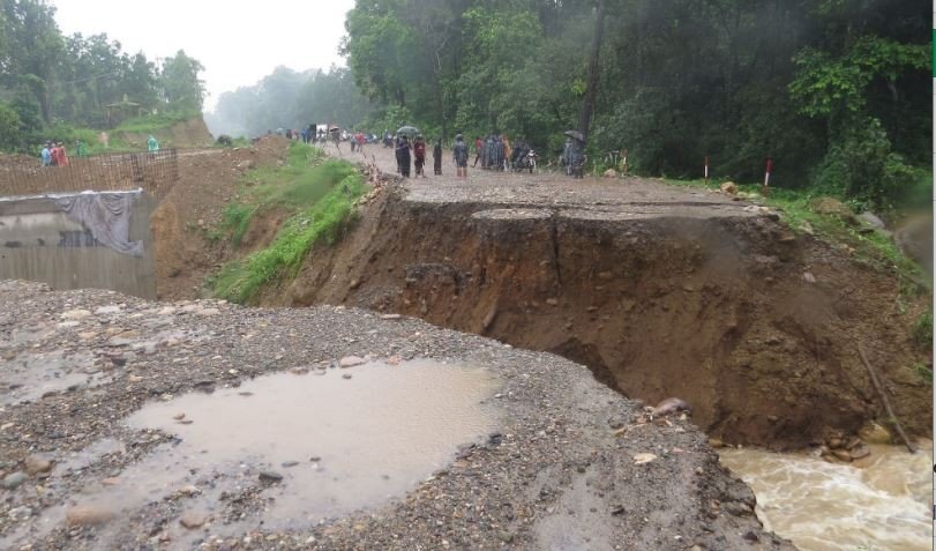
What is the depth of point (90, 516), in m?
4.363
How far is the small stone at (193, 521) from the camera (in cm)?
431.2
